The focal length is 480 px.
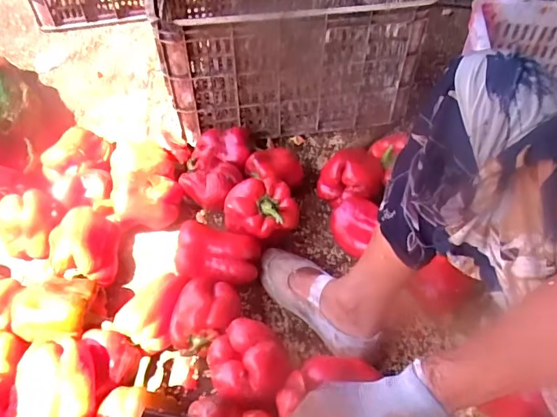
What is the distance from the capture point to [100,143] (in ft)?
3.068

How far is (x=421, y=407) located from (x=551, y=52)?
777 millimetres

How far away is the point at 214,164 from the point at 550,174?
0.599m

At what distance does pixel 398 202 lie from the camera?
1.896 ft

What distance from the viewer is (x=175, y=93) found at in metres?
0.904

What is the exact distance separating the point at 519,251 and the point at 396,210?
0.506 feet

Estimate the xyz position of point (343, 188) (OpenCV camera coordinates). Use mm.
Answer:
(122, -38, 893)

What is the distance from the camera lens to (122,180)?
839 millimetres

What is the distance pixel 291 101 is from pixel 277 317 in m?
0.469

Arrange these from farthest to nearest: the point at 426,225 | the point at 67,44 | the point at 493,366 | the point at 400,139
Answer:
the point at 67,44, the point at 400,139, the point at 426,225, the point at 493,366

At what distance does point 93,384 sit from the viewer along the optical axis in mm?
622

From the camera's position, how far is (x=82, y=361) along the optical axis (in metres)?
0.619

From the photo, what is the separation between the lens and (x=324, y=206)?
91.0cm

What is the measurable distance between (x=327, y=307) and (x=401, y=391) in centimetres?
31.2

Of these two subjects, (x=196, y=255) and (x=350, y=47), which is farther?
(x=350, y=47)

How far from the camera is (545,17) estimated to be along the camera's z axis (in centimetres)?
82.3

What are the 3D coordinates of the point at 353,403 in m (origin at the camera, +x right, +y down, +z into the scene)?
(0.061, 0.157, 0.396)

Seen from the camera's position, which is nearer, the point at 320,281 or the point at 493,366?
the point at 493,366

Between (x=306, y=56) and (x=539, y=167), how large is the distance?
1.925 ft

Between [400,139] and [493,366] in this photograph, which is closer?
[493,366]

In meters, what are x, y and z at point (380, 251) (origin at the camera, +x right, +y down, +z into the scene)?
(0.130, 0.055, 0.614)

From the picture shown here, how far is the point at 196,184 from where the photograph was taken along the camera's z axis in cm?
85.8

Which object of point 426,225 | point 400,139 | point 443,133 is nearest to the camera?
point 443,133
